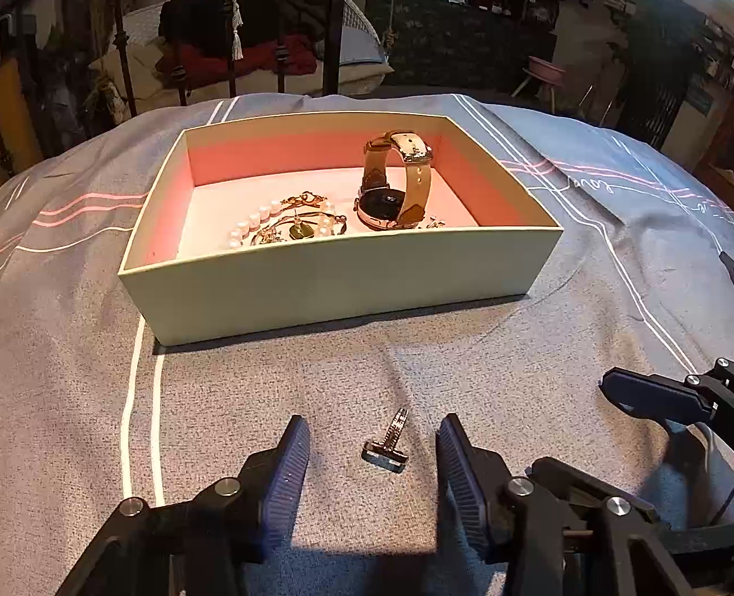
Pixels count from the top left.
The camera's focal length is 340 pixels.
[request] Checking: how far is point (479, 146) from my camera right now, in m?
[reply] The depth is 0.202 m.
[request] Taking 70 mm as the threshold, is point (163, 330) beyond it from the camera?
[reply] Yes
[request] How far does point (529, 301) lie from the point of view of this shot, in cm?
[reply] It's roughly 17.7 cm from the lens.
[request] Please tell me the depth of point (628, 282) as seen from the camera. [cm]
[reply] Close to 20.1 cm.
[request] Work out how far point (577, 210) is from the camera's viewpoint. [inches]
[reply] Roughly 10.0 in.
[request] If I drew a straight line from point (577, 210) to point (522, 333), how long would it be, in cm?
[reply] Around 17.1 cm.
